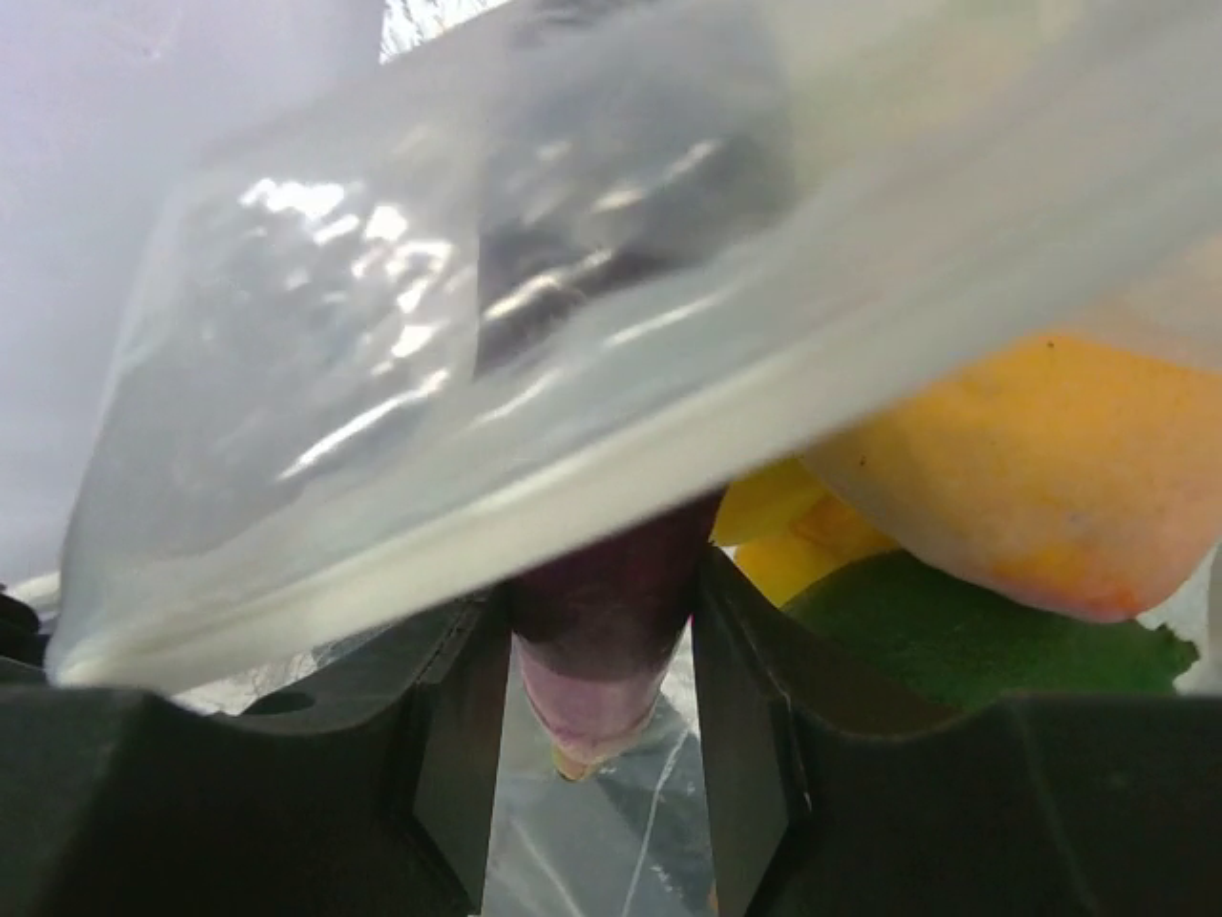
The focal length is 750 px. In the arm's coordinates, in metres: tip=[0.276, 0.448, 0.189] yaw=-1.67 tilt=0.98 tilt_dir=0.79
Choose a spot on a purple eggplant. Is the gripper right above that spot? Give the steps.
Purple eggplant: at (600, 616)
Going straight down, the gripper lands at: (992, 418)
Error right in the image ≈ 0.020 m (measured in the arm's xy plane; from this camera angle, the point appears left of the landing spot)
Error up in the image ≈ 0.004 m
Image right, in the arm's axes = (cos(yaw), sin(yaw)) = (cos(-1.67), sin(-1.67)) = (-0.099, -0.995)
Image up, in the arm's axes = (-sin(yaw), cos(yaw)) = (0.995, -0.099)
Move = error right * image right + error up * image up = 0.020 * (-0.099, -0.995) + 0.004 * (0.995, -0.099) = (0.002, -0.020) m
New position = tip + move = (0.276, 0.448) + (0.002, -0.020) = (0.278, 0.428) m
Distance to move = sqrt(0.002^2 + (-0.020)^2) = 0.02010 m
Lined up (within 0.02 m)? 0.02010 >= 0.02, so no
